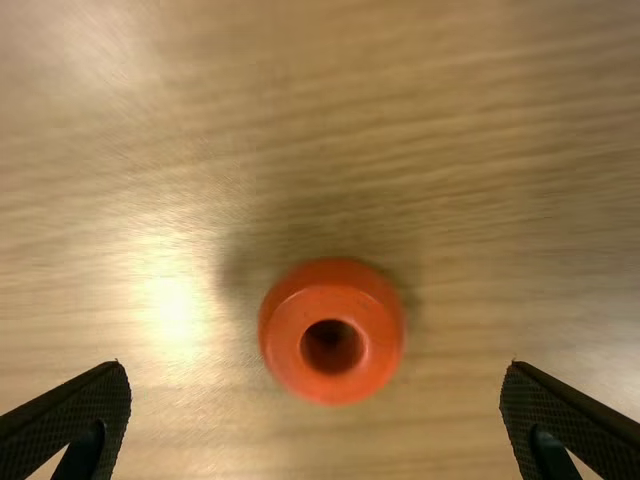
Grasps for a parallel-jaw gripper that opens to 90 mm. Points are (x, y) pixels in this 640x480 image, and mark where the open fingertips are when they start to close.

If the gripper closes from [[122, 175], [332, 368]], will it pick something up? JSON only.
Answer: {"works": false, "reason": "finger_hits_object"}

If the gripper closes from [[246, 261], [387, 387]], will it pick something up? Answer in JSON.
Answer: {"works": true}

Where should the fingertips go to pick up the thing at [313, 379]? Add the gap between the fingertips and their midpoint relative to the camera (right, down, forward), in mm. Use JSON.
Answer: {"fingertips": [[227, 310], [437, 323]], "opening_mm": 64, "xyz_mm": [5, 23, 118]}

